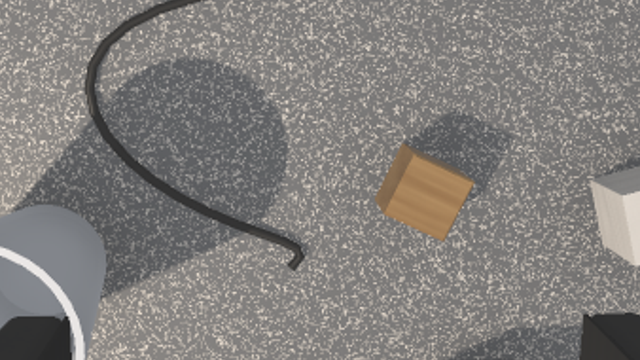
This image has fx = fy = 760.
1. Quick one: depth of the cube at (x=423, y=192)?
0.326 metres
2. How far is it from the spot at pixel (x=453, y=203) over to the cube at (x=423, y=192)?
0.014 metres
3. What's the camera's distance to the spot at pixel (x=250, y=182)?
0.350 metres
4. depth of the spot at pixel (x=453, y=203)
0.328 metres
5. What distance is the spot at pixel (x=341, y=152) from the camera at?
0.350 metres
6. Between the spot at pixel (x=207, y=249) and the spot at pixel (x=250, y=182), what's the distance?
0.038 metres
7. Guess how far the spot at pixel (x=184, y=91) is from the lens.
0.338 metres
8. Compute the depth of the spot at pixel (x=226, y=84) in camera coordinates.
0.339 metres
